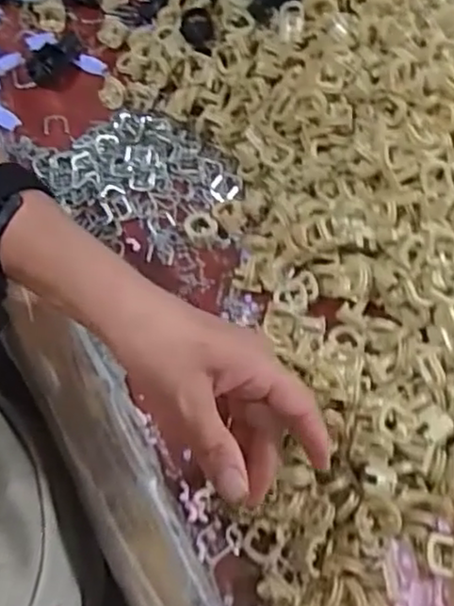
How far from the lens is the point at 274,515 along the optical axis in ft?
1.49

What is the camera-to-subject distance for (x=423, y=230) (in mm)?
496

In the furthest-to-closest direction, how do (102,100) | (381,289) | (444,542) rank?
(102,100), (381,289), (444,542)

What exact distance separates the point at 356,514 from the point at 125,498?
0.14 meters

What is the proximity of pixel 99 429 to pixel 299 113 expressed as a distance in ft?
0.87

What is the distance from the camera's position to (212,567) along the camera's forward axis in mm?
453

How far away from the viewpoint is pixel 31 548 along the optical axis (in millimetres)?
413

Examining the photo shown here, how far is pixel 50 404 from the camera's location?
1.520ft

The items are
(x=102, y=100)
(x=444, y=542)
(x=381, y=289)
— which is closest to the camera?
(x=444, y=542)

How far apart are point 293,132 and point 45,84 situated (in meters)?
0.21

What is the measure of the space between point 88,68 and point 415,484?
1.333 feet

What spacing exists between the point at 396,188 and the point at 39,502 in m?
0.31

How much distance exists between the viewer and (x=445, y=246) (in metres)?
0.49

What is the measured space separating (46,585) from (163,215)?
25.4 cm

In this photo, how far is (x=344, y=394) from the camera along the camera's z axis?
46.0 cm

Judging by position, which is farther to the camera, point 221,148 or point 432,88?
point 221,148

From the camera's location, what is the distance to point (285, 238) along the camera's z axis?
515 millimetres

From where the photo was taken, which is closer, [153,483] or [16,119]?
[153,483]

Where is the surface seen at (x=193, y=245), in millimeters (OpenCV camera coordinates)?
(-25, -44, 518)

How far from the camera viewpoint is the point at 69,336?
1.555 ft

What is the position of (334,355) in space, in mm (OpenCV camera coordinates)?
(74, 34, 494)

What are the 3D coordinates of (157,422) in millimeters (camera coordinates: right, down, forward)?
(-46, 77, 478)

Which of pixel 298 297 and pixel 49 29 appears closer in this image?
pixel 298 297
